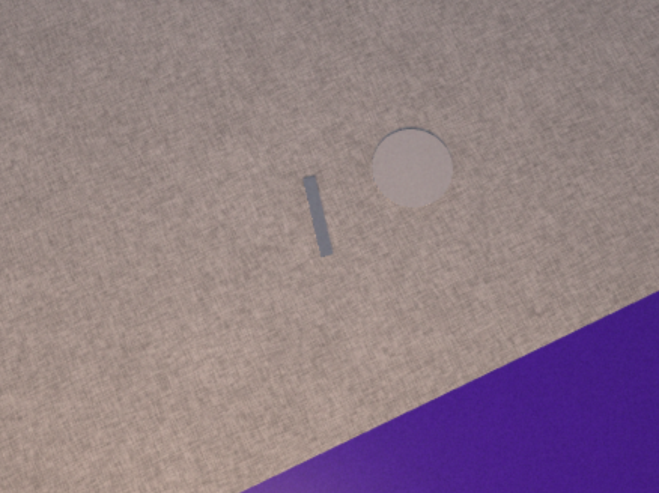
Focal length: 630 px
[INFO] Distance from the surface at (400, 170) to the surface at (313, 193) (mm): 107 millimeters
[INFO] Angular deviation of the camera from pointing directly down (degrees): 8 deg
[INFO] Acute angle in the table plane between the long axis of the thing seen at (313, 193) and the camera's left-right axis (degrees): 77 deg
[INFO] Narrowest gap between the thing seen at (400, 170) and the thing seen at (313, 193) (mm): 67 millimeters
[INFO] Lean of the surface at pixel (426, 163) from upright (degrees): 90 deg
